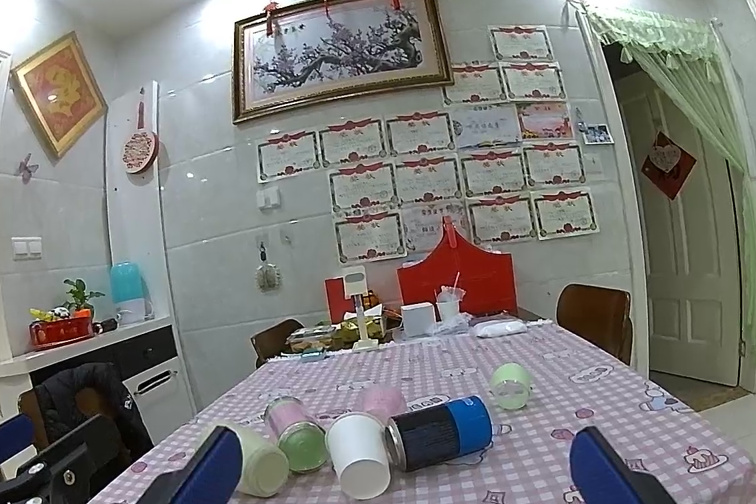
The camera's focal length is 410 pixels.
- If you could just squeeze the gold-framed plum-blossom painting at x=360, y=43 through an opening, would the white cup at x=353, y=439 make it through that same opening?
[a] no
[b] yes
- b
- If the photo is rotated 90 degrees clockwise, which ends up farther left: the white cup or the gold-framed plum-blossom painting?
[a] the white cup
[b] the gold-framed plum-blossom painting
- a
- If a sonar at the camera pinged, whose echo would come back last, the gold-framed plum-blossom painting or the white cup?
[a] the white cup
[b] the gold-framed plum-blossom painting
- b
